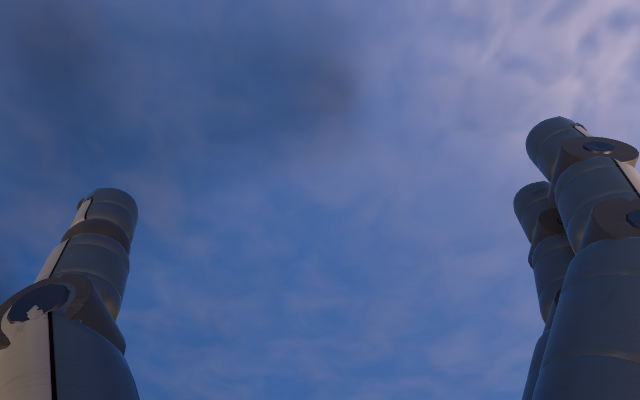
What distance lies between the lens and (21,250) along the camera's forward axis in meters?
0.281

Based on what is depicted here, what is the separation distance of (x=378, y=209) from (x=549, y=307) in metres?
0.165

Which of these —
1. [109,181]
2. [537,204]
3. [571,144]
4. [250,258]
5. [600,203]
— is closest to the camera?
[600,203]

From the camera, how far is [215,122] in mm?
222

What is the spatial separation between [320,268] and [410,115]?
0.131 metres

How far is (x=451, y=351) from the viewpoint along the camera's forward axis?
1.066 ft

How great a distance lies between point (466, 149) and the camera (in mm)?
225

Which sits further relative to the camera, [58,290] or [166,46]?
[166,46]

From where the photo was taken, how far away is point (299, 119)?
0.219 metres

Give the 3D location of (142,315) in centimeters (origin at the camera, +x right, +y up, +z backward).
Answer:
(-15.2, -9.9, -31.4)

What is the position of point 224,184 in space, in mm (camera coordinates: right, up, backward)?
(-64, 10, -244)

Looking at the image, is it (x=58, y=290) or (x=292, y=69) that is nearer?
(x=58, y=290)

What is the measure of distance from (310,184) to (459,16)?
0.126 m

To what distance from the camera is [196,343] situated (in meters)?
0.331

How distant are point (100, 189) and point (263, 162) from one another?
118 mm

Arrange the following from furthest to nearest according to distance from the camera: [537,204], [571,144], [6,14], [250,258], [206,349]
1. [206,349]
2. [250,258]
3. [6,14]
4. [537,204]
5. [571,144]

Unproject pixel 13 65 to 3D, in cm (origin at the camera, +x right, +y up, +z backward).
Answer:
(-17.4, 7.6, -20.8)

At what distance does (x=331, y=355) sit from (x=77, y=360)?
0.973 feet

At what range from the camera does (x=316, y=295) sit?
0.295 metres

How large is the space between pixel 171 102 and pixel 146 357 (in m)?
0.254

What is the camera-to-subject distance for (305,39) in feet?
0.643

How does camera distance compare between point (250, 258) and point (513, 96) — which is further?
point (250, 258)

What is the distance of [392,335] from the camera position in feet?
1.038
